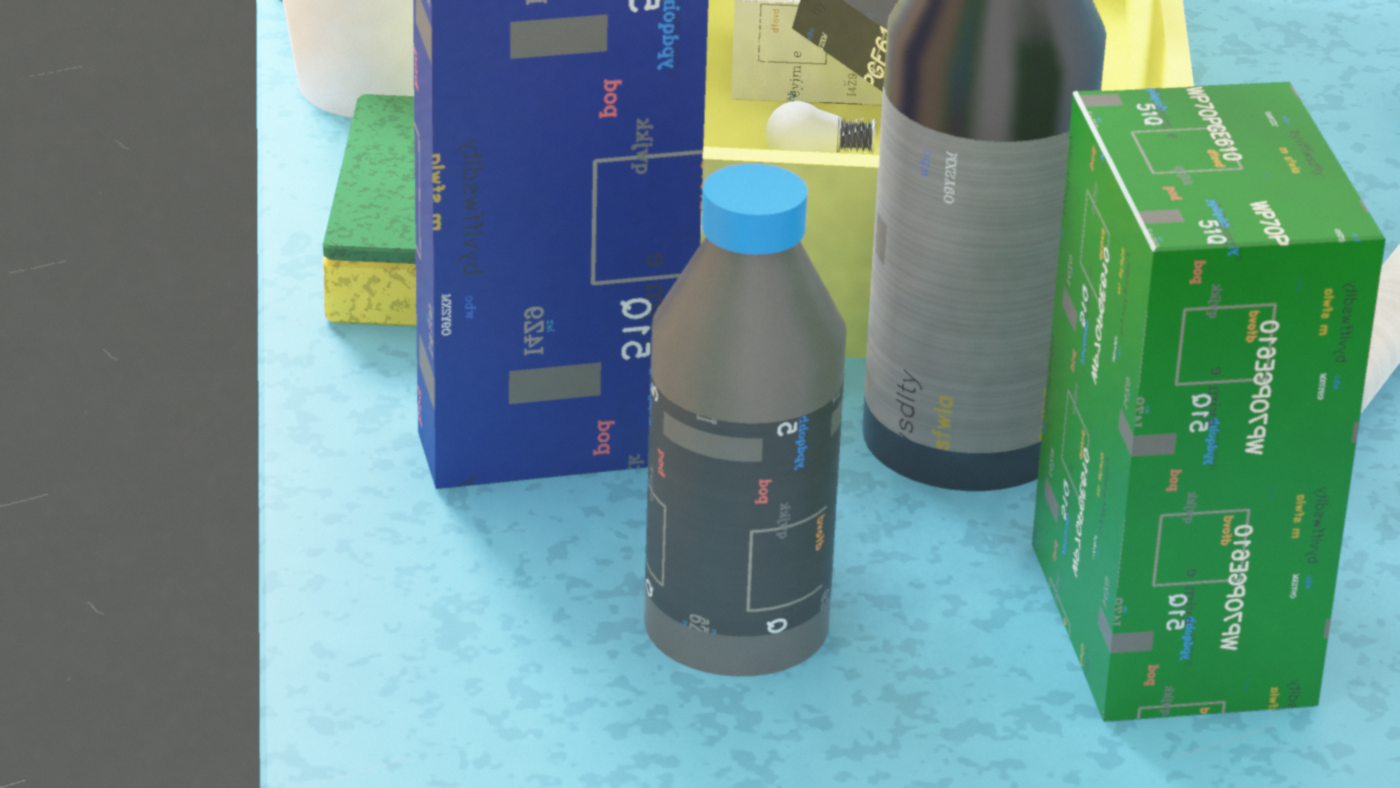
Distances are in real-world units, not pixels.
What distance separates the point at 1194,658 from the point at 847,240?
0.737 feet

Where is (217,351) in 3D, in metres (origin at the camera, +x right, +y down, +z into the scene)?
(-0.335, -0.030, 2.673)

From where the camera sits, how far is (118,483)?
253.1 centimetres

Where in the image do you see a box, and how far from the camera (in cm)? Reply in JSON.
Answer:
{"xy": [1202, 397], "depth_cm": 109.3}

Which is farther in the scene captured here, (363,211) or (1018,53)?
(363,211)

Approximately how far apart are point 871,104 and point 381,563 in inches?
13.80

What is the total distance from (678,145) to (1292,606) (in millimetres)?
237

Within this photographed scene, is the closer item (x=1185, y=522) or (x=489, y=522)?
(x=1185, y=522)

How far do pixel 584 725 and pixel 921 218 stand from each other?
0.197 m

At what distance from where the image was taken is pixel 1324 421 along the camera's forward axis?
1.104m

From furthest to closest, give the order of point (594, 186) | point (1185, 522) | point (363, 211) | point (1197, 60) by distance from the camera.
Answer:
1. point (1197, 60)
2. point (363, 211)
3. point (594, 186)
4. point (1185, 522)

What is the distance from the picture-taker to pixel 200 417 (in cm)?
260.1

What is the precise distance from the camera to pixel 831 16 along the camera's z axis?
1.403 meters

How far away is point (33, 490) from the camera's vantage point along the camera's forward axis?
2.521m

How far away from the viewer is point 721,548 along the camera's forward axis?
114.2 cm

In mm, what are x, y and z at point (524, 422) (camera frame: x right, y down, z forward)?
(-57, 9, 1240)

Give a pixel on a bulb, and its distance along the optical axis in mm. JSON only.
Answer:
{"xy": [816, 131], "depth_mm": 1419}

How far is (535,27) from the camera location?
3.822 ft

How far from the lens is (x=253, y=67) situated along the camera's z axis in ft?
9.947
